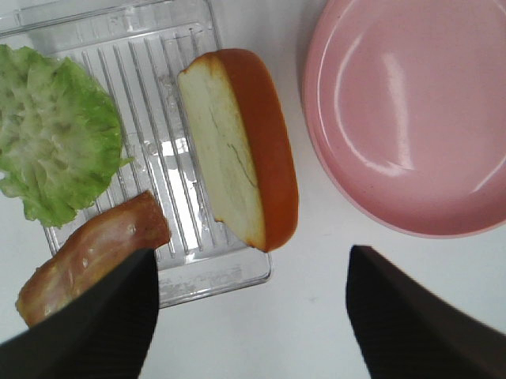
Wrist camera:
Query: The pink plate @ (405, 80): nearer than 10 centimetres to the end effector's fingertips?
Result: no
